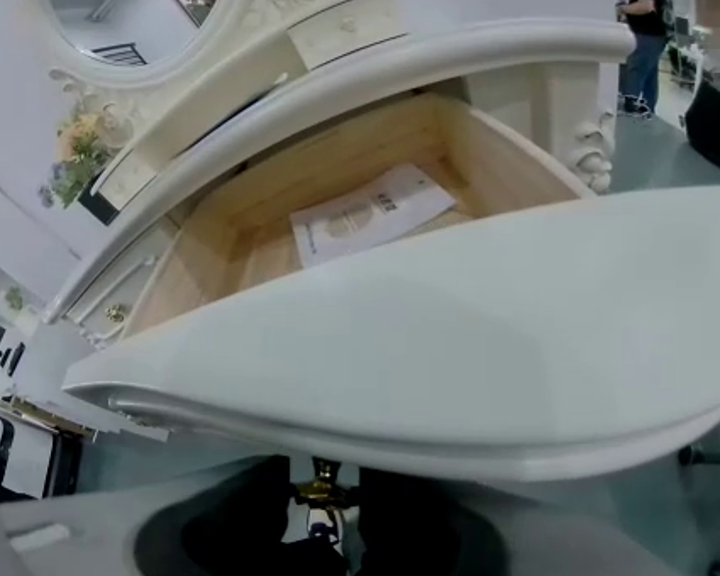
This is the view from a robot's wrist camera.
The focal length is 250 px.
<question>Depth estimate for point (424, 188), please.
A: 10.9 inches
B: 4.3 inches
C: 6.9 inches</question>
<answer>A: 10.9 inches</answer>
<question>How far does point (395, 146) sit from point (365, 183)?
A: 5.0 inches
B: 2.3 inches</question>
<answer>B: 2.3 inches</answer>
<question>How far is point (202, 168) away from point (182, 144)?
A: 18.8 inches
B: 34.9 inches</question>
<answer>A: 18.8 inches</answer>
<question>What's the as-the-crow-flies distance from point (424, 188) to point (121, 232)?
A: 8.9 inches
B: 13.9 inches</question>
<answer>B: 13.9 inches</answer>
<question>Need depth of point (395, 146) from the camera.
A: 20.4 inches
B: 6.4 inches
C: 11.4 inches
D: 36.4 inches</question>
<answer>C: 11.4 inches</answer>
